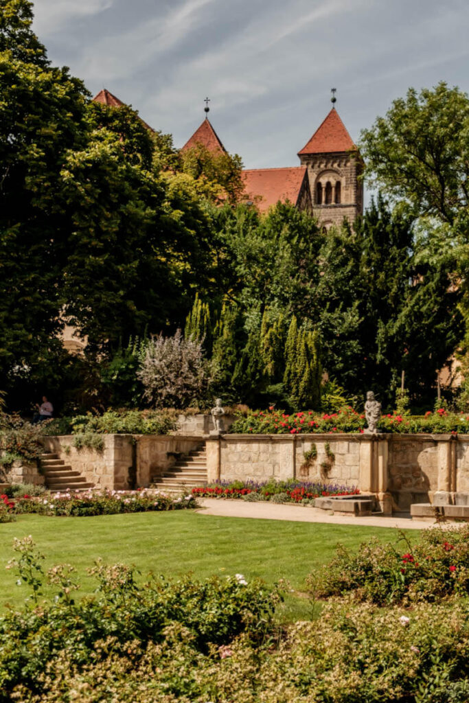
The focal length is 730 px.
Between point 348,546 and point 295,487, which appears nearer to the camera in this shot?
point 348,546

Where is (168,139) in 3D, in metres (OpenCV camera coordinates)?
(-3.16, -10.18, 34.97)

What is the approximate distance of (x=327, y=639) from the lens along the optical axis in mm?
4707

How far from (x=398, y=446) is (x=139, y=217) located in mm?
12633

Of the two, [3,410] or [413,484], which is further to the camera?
[3,410]

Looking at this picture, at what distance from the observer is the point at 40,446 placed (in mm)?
18266

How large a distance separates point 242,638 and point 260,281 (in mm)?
25595

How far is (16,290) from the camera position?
72.0 feet

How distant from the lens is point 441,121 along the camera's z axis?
28.1 meters

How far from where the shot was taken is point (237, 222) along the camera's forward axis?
3186cm

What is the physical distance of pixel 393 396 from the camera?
29750 mm

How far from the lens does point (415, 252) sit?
29.8 metres

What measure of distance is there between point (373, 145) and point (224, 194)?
9.87 meters

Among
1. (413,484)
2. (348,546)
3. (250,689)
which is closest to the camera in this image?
(250,689)

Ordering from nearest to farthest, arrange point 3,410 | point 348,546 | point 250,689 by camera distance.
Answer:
point 250,689
point 348,546
point 3,410

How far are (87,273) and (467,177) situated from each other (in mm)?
15594

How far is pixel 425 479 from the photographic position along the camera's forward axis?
15891 millimetres

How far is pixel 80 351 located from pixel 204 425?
27.8ft

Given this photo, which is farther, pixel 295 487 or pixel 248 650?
pixel 295 487

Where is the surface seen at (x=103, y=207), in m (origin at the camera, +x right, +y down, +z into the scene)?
(-4.16, -4.56, 23.16)

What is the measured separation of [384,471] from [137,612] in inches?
438

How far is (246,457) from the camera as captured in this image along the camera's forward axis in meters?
17.6

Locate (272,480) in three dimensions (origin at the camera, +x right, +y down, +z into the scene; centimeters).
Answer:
(86, 293, 1664)
